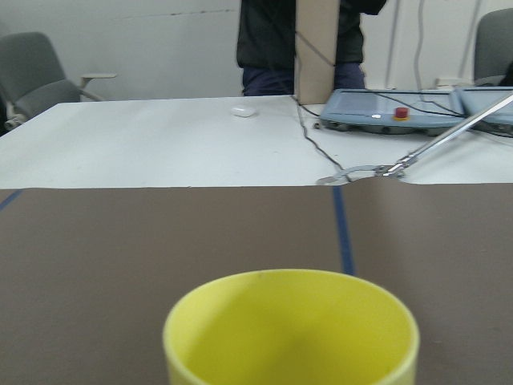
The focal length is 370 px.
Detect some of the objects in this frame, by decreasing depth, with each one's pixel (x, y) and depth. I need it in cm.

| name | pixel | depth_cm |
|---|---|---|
| white computer mouse | [240, 111] | 85.9 |
| yellow cup | [275, 326] | 14.2 |

